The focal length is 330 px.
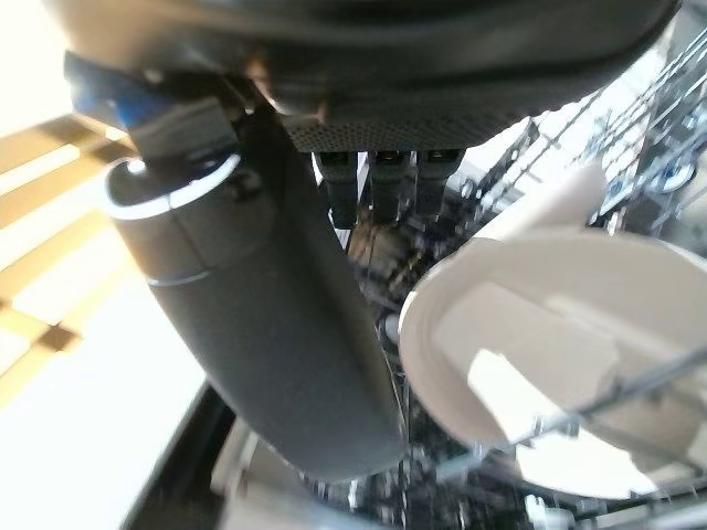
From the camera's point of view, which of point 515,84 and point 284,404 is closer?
point 515,84

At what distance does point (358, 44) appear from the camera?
0.145 ft

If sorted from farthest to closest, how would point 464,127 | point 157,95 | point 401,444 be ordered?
1. point 401,444
2. point 464,127
3. point 157,95

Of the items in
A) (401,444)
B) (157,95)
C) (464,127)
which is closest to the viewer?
(157,95)

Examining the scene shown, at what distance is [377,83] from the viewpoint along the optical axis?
0.173 feet

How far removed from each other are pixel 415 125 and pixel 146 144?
1.91 inches

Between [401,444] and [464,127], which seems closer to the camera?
[464,127]

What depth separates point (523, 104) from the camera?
0.191 ft

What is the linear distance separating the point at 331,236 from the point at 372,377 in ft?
0.119

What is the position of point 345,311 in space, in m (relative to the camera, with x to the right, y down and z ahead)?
(-0.001, 0.007, 0.070)

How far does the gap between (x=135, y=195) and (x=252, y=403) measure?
47 mm

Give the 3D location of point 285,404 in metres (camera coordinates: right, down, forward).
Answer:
(-0.015, 0.028, 0.074)

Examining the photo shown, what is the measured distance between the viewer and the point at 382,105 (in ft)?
0.193

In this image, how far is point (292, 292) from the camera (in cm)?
6.1

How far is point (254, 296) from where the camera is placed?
0.192 ft

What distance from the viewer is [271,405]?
0.240 ft

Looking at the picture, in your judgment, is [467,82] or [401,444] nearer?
[467,82]

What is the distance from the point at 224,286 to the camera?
0.057m

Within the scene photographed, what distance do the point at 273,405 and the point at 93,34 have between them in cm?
6.8

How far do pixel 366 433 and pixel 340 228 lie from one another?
0.299 feet

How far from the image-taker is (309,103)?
0.192ft

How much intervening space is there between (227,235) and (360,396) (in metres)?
0.050

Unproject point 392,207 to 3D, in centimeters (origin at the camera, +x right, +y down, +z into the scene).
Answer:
(1.9, -3.3, 15.7)
